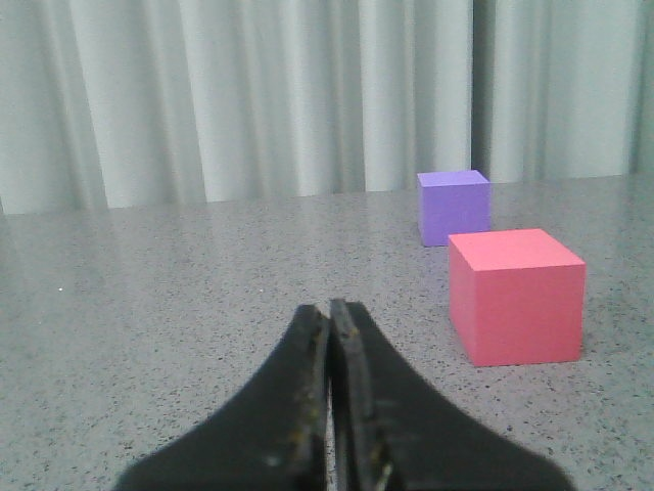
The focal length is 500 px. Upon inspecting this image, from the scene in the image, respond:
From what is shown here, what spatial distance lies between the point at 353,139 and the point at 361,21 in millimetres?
156

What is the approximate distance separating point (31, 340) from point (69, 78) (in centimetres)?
46.1

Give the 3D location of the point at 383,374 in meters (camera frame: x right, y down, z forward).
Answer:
(0.009, 0.025, 0.084)

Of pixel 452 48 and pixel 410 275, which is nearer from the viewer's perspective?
pixel 410 275

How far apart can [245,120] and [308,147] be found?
0.10 meters

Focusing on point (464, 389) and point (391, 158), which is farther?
point (391, 158)

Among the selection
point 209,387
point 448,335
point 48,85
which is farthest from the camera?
point 48,85

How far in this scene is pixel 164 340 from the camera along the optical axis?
1.150 feet

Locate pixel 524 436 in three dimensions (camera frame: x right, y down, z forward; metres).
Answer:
(0.092, 0.100, 0.237)

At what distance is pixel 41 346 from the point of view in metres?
0.36

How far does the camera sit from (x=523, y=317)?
0.922ft

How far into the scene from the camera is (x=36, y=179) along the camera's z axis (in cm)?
73.0

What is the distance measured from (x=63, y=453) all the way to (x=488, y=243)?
257 millimetres

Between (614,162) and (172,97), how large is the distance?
24.43 inches

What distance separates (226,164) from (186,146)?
67 millimetres

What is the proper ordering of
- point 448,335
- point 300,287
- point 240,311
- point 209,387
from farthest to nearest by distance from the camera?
point 300,287
point 240,311
point 448,335
point 209,387

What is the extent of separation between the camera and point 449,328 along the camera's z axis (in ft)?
1.09

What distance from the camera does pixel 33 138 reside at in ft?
2.35

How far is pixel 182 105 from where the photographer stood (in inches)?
27.99

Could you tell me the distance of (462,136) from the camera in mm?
689

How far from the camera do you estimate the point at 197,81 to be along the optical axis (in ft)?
2.23

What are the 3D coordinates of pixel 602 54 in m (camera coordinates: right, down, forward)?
(0.357, -0.218, 0.658)

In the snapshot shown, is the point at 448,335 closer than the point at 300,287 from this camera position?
Yes
